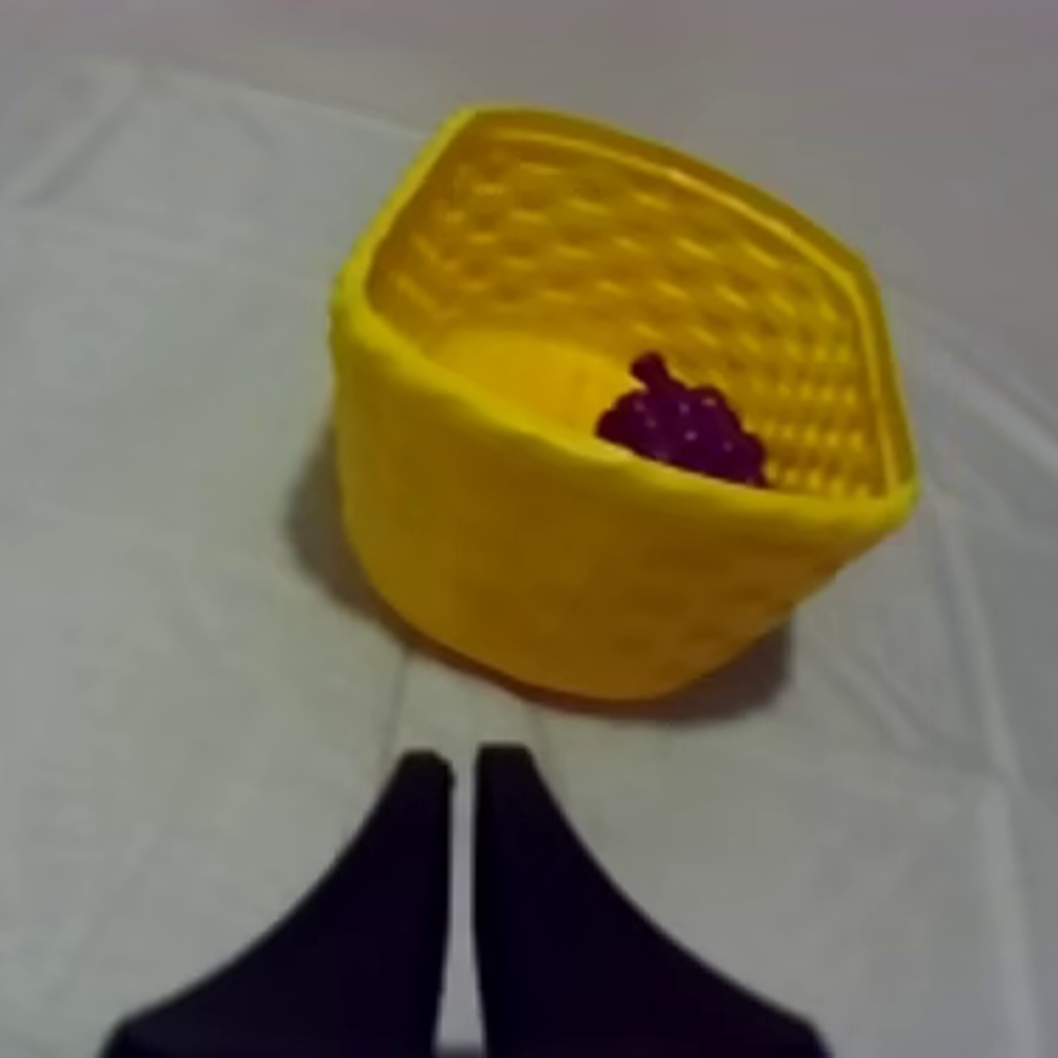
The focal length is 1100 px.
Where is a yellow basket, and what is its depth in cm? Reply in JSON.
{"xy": [569, 251], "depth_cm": 45.5}
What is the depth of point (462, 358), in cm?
45.3
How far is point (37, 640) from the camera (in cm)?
30.5
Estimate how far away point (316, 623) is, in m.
0.34
